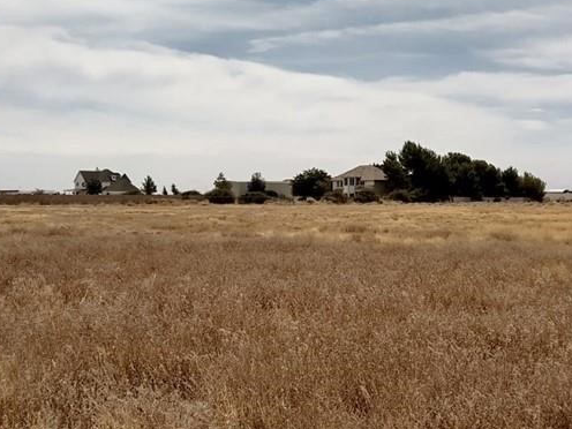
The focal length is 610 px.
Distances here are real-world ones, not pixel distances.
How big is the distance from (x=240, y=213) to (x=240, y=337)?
45926mm

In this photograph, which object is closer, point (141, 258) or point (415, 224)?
point (141, 258)

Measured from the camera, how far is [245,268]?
497 inches

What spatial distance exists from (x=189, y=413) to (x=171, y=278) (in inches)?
270

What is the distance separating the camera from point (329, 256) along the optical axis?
580 inches

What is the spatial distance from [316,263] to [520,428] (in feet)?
30.1

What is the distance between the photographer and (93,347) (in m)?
6.18

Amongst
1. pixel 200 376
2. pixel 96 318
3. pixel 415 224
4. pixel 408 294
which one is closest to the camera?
pixel 200 376

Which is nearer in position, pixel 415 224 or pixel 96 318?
pixel 96 318

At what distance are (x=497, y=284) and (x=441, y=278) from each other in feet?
3.29

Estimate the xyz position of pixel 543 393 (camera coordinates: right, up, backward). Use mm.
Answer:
(1954, -1359, -4526)

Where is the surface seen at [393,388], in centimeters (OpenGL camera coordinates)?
(86, -138, -481)

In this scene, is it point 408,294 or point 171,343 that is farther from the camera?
point 408,294

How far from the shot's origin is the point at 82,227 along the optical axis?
95.2 ft

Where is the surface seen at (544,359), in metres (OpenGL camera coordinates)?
(2.41, -1.35, -5.55)

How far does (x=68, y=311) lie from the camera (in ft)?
26.8

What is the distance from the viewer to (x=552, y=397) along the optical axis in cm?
446

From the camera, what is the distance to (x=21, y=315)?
26.5ft

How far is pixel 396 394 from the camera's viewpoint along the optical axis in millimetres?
4675

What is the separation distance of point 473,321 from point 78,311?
5009 millimetres

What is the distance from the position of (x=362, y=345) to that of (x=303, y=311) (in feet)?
6.50

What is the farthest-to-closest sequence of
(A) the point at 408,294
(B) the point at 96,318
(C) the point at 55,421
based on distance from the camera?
1. (A) the point at 408,294
2. (B) the point at 96,318
3. (C) the point at 55,421

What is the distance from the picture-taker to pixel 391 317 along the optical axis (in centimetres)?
746
